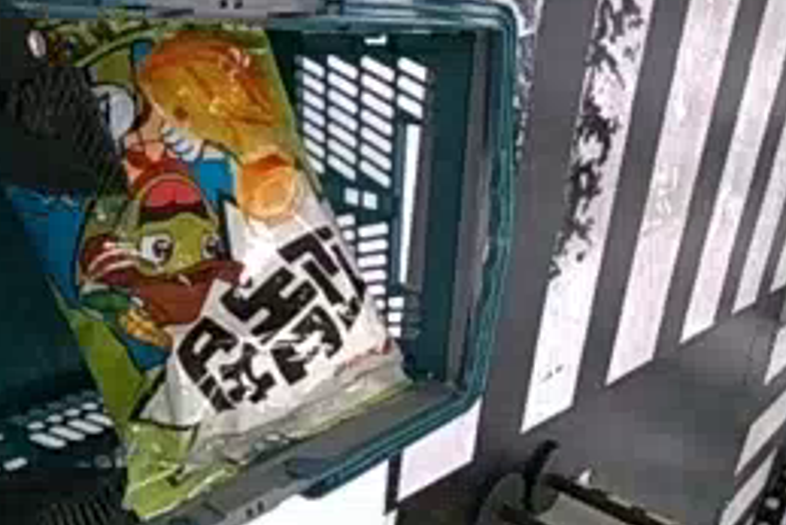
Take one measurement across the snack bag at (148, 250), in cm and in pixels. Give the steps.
Actual size ≈ 12.9 cm
Edge pixels: (56, 289), (314, 181)
Size in pixels = sqrt((314 - 56)^2 + (289 - 181)^2) = 280 px
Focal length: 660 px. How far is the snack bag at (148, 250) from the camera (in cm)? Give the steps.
Distance from the camera = focal length * actual size / size in pixels = 660 * 12.9 / 280 = 30.4 cm
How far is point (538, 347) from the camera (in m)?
2.46
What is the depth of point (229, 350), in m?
0.28
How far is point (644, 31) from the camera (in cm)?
232.2
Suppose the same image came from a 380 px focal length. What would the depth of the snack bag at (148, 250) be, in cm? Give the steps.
Distance from the camera = focal length * actual size / size in pixels = 380 * 12.9 / 280 = 17.5 cm
